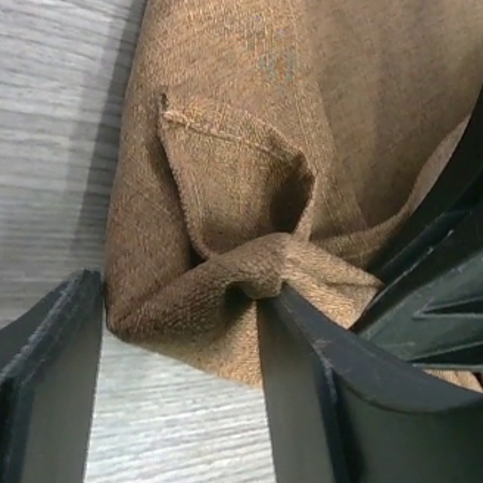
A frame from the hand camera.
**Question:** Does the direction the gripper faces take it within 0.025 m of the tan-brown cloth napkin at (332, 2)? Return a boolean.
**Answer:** false

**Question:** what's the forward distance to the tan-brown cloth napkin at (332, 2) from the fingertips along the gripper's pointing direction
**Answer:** roughly 124 mm

